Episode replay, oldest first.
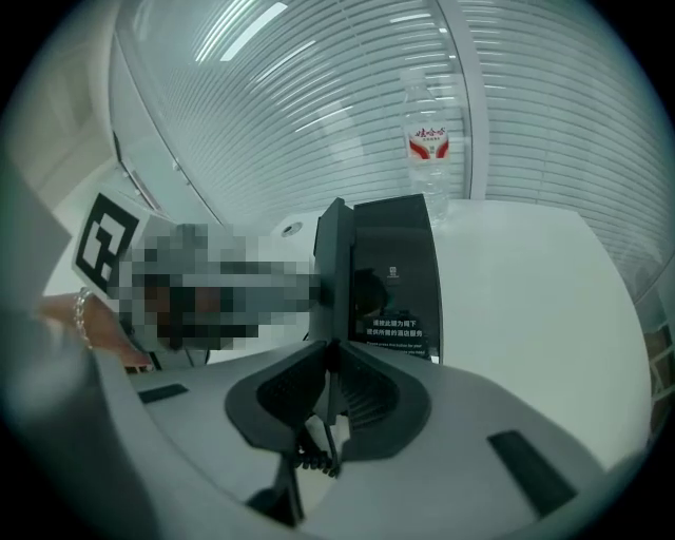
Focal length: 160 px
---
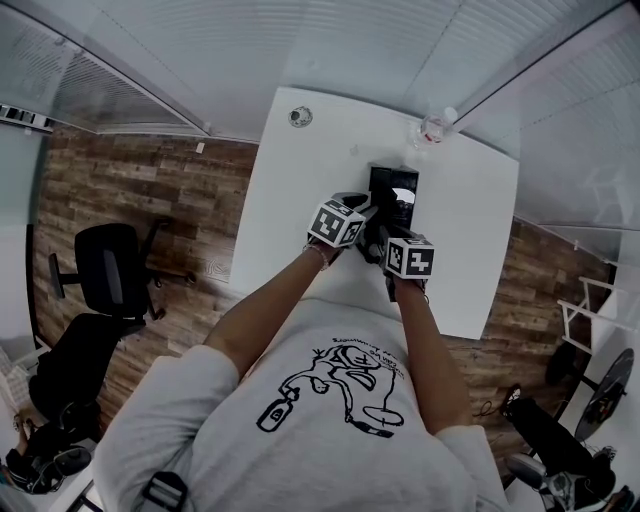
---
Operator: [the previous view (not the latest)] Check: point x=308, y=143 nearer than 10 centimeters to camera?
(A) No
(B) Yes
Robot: A
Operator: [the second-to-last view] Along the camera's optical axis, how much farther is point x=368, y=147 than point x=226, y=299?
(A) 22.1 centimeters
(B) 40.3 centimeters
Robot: A
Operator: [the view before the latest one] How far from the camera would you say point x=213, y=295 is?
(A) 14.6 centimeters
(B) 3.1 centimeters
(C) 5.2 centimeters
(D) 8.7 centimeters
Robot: D
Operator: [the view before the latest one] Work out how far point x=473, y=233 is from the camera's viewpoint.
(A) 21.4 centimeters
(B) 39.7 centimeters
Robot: A
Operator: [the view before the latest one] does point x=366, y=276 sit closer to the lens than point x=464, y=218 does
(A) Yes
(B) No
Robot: A
